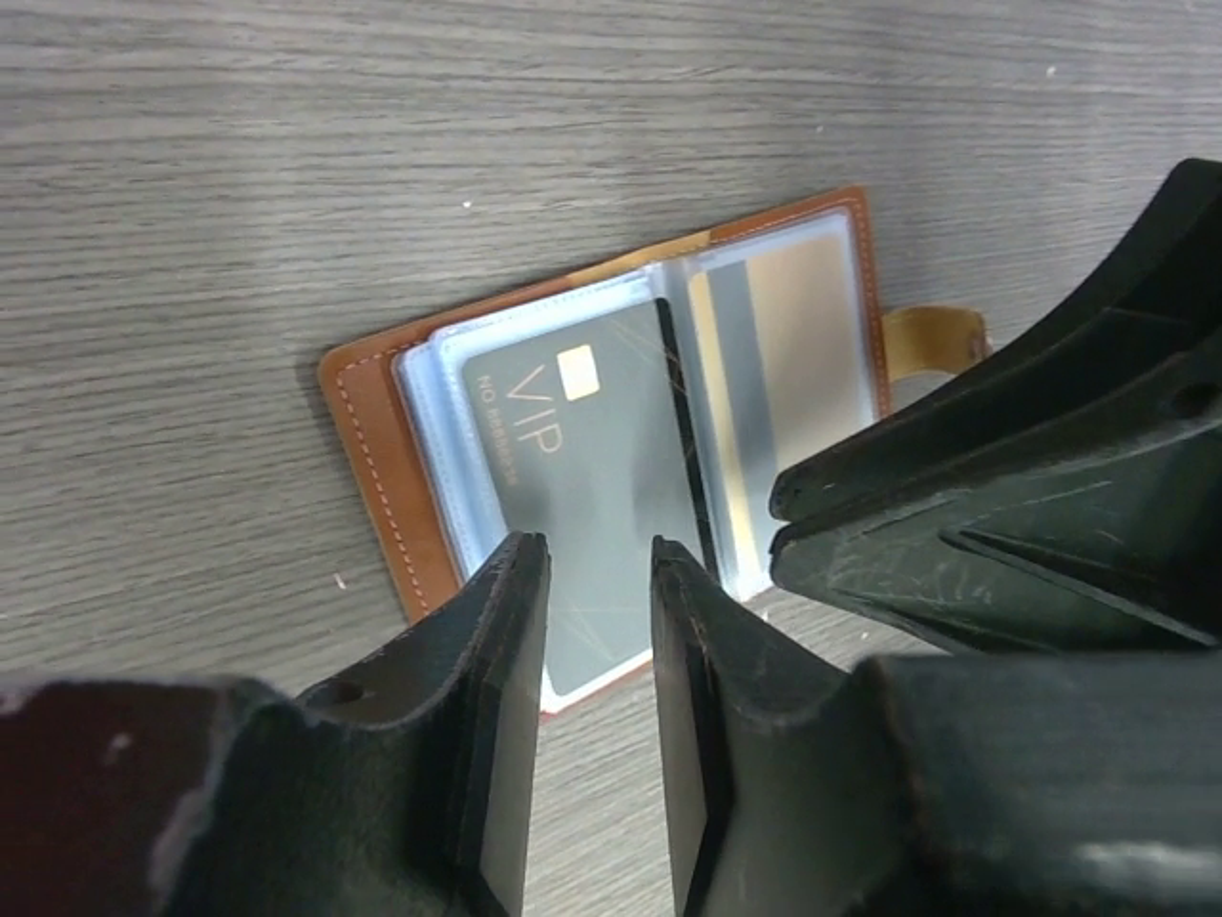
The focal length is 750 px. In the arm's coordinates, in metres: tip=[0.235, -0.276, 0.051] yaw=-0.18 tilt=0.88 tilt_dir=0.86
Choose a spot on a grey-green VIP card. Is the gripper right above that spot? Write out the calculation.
Grey-green VIP card: at (579, 405)
Going straight down, the gripper lands at: (541, 529)
Error right in the image ≈ 0.009 m
Error up in the image ≈ 0.027 m
Image right, in the arm's axes = (cos(yaw), sin(yaw)) = (cos(-0.18), sin(-0.18)) = (0.984, -0.179)
Image up, in the arm's axes = (-sin(yaw), cos(yaw)) = (0.179, 0.984)
Move = error right × image right + error up × image up = 0.009 × (0.984, -0.179) + 0.027 × (0.179, 0.984) = (0.014, 0.025) m
Target = tip + move = (0.235, -0.276) + (0.014, 0.025) = (0.249, -0.251) m
Distance to move = √(0.014² + 0.025²) = 0.029 m
Lined up (within 0.02 m)? 0.029 ≥ 0.02, so no
